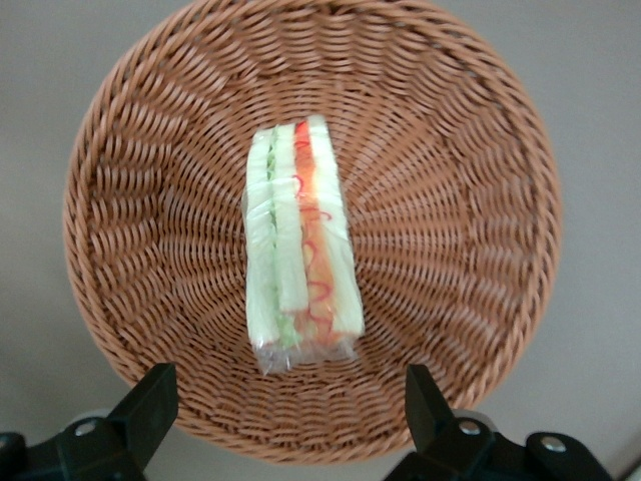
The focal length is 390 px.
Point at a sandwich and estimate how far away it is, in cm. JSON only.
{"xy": [300, 246], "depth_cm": 16.7}
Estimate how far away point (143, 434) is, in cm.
12.1
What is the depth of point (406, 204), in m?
0.26
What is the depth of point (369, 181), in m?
0.26
